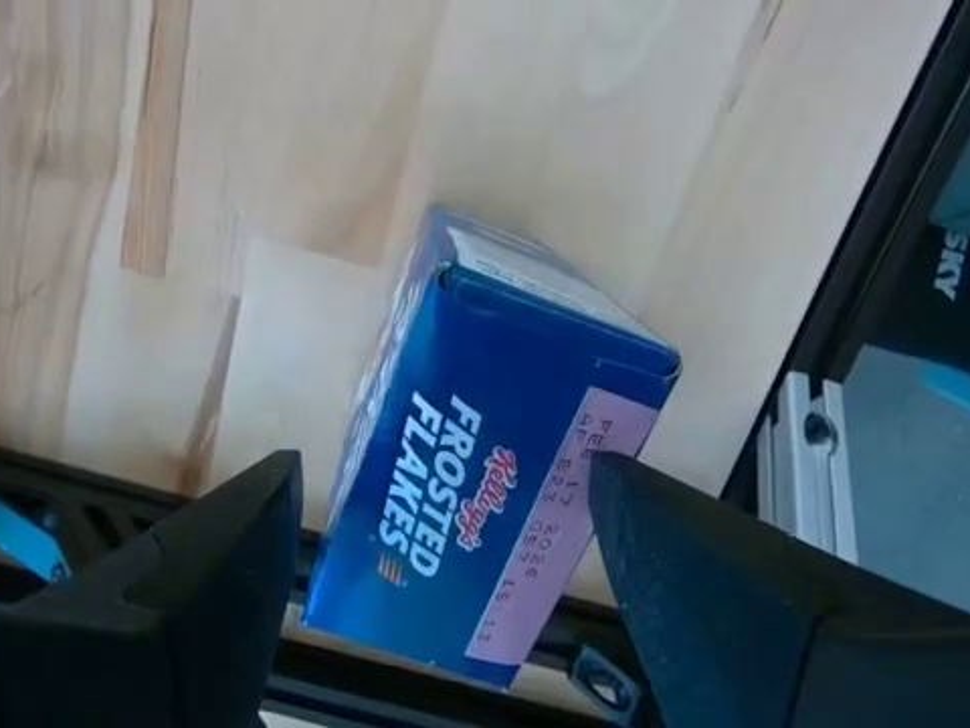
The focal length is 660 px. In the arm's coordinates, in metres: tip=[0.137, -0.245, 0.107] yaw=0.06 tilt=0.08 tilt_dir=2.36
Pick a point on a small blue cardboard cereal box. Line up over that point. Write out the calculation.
Small blue cardboard cereal box: pixel (520, 381)
Spot straight below the gripper: (457, 484)
Offset right in the picture ≈ 0.009 m
Offset up in the picture ≈ 0.020 m
Picture right, in the arm's axes = (cos(yaw), sin(yaw)) = (cos(0.06), sin(0.06)) = (0.998, 0.060)
Picture up, in the arm's axes = (-sin(yaw), cos(yaw)) = (-0.060, 0.998)
Move = offset right × picture right + offset up × picture up = 0.009 × (0.998, 0.060) + 0.020 × (-0.060, 0.998) = (0.008, 0.021) m
Goal = tip + move = (0.137, -0.245) + (0.008, 0.021) = (0.145, -0.224) m
Length of the move = √(0.008² + 0.021²) = 0.022 m
Lined up to begin with (within 0.02 m)? 0.022 ≥ 0.02, so no
